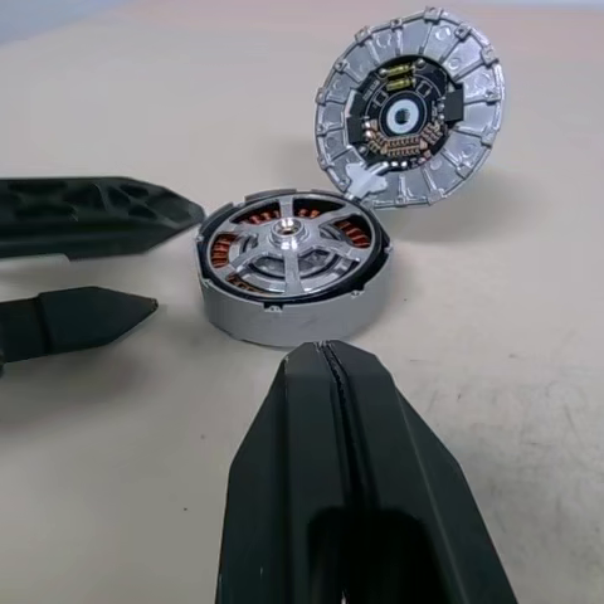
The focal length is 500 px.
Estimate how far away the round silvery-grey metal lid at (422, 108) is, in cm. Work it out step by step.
True size ≈ 9.0 cm
Endpoints: (317, 108), (502, 108)
Apparent size = 502 − 317 = 185 px
Distance from the camera = focal length × true size ÷ apparent size = 500 × 9.0 ÷ 185 = 24.3 cm
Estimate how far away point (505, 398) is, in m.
0.195
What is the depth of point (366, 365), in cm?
8.6
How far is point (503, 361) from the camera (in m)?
0.207
